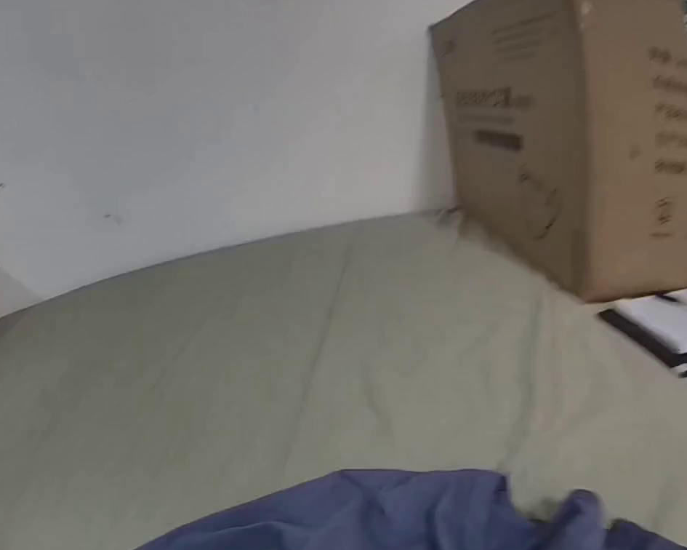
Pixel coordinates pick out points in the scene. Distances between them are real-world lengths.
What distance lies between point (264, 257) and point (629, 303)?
2.320 ft

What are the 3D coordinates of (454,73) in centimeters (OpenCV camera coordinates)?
(26.4, -48.1, 90.4)

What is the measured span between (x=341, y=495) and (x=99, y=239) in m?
1.050

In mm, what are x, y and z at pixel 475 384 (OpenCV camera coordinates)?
(141, 108, 414)

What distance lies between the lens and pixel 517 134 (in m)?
0.684

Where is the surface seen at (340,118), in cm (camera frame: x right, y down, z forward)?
(0.2, -39.8, 102.0)

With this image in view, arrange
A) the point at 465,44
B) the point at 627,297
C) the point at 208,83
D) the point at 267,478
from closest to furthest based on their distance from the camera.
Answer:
the point at 267,478, the point at 627,297, the point at 465,44, the point at 208,83

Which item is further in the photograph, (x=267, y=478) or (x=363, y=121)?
(x=363, y=121)

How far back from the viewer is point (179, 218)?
105.4 centimetres

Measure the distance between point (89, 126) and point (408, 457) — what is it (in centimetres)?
109.0

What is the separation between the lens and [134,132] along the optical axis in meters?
0.960

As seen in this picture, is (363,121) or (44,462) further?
(363,121)

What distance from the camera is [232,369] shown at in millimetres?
502

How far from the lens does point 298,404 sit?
0.420 meters

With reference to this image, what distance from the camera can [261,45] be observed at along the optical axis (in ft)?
3.061

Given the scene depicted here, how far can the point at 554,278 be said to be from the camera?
0.639m

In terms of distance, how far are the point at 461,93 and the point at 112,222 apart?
94.1cm

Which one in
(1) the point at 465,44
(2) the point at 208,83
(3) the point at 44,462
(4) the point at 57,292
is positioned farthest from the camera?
(4) the point at 57,292

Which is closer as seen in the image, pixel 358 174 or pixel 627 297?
pixel 627 297

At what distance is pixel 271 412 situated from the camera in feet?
1.350

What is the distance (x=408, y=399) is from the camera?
15.91 inches

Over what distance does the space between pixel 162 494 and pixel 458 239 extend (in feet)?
2.385

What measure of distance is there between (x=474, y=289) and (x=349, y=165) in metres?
0.562
